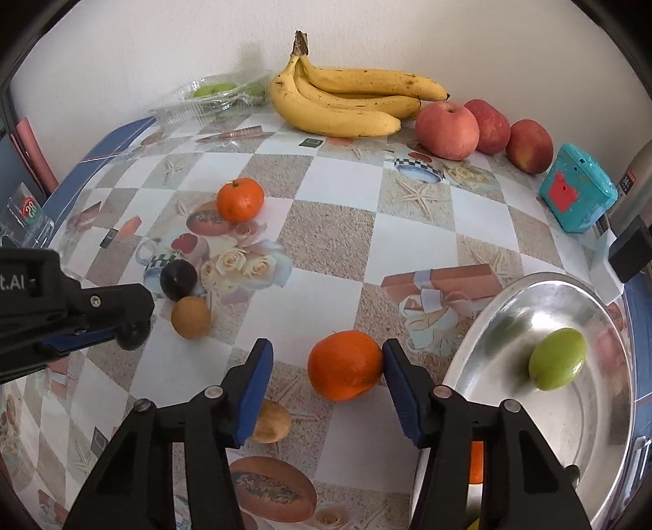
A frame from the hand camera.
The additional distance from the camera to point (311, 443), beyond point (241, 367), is 22 millimeters.
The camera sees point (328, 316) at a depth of 145 millimeters.
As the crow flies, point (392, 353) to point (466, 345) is 38 millimeters.
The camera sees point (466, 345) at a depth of 102 millimeters.
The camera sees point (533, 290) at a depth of 117 millimeters.
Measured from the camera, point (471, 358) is 104 millimeters away.
